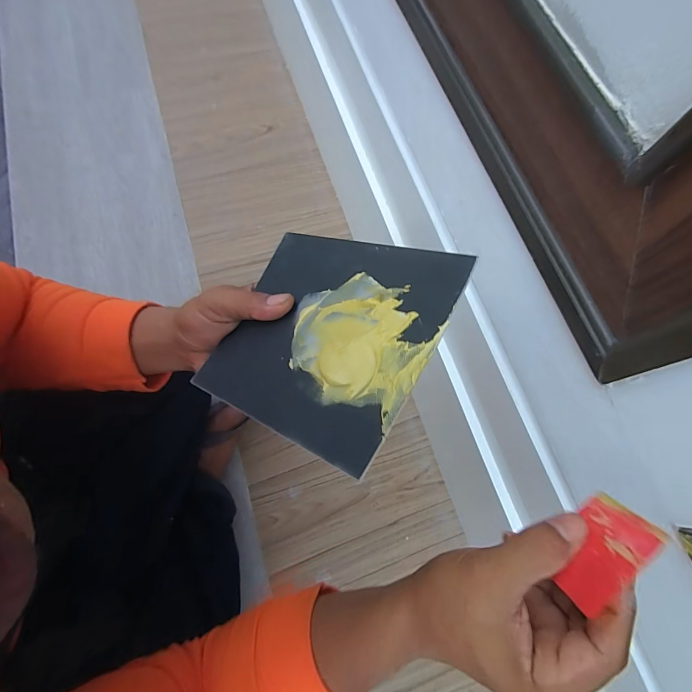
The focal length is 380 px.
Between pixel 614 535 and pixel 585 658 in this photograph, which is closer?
pixel 585 658

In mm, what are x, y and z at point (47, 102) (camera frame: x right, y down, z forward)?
(-625, -510, 785)

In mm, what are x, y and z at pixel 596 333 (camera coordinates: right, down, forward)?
(170, -8, 255)

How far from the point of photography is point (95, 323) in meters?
0.355

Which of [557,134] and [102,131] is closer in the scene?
[557,134]

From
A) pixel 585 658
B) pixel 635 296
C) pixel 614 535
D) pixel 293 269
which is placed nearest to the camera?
pixel 585 658

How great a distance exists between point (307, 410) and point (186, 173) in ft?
2.267

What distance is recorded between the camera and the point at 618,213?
0.731 feet

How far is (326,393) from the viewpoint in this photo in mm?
238

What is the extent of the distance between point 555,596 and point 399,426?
1.315ft

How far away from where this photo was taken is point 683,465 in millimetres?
227

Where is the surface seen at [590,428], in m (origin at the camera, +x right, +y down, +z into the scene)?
(0.186, 0.063, 0.286)

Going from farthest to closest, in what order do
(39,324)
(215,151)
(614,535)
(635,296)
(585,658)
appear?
(215,151) > (39,324) > (635,296) > (614,535) > (585,658)

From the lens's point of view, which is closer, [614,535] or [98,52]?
[614,535]

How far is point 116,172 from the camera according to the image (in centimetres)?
73.6

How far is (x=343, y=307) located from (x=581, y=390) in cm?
18.9

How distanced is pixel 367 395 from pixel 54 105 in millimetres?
990

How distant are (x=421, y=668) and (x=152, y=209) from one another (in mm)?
893

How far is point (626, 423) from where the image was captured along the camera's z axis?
0.256 m

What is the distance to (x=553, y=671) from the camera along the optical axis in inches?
7.48

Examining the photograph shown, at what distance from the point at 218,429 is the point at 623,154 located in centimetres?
51.7

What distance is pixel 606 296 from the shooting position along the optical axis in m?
0.247

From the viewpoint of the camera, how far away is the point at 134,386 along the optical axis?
1.196 feet
